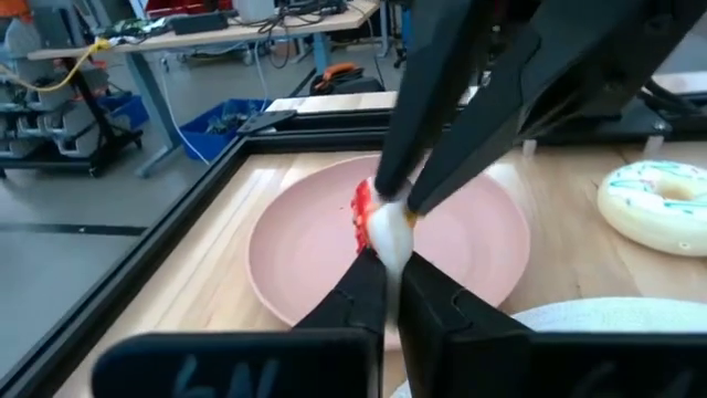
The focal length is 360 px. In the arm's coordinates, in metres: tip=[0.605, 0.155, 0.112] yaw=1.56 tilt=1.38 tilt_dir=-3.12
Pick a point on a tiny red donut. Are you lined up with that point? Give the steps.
Tiny red donut: pixel (362, 211)
Going straight down, the gripper lands at: (389, 265)
Gap right in the picture ~ -0.006 m
Gap up in the picture ~ 0.001 m
Picture right, in the arm's axes = (cos(yaw), sin(yaw)) = (cos(1.56), sin(1.56)) = (0.011, 1.000)
Picture up, in the arm's axes = (-sin(yaw), cos(yaw)) = (-1.000, 0.011)
Move = gap right * picture right + gap up * picture up = -0.006 * (0.011, 1.000) + 0.001 * (-1.000, 0.011) = (-0.001, -0.006) m
Target = tip + move = (0.605, 0.155) + (-0.001, -0.006) = (0.604, 0.149) m
Distance to move = sqrt((-0.001)**2 + (-0.006)**2) = 0.006 m
Lined up (within 0.02 m)? 0.006 < 0.02, so yes
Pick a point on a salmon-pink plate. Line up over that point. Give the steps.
Salmon-pink plate: pixel (298, 260)
Going straight down, the gripper lands at: (389, 265)
Gap right in the picture ~ -0.068 m
Gap up in the picture ~ 0.124 m
Picture right, in the arm's axes = (cos(yaw), sin(yaw)) = (cos(1.56), sin(1.56)) = (0.011, 1.000)
Picture up, in the arm's axes = (-sin(yaw), cos(yaw)) = (-1.000, 0.011)
Move = gap right * picture right + gap up * picture up = -0.068 * (0.011, 1.000) + 0.124 * (-1.000, 0.011) = (-0.125, -0.067) m
Target = tip + move = (0.605, 0.155) + (-0.125, -0.067) = (0.480, 0.088) m
Distance to move = sqrt((-0.125)**2 + (-0.067)**2) = 0.142 m
Lined up before the move (within 0.02 m)? 0.142 >= 0.02, so no
